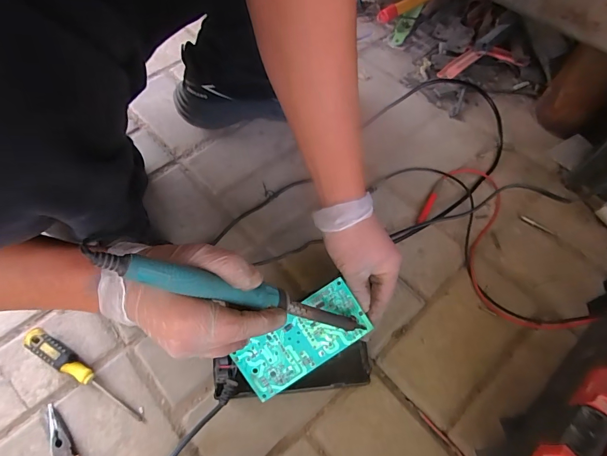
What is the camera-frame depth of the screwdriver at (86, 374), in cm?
41.0
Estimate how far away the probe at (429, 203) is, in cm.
52.5
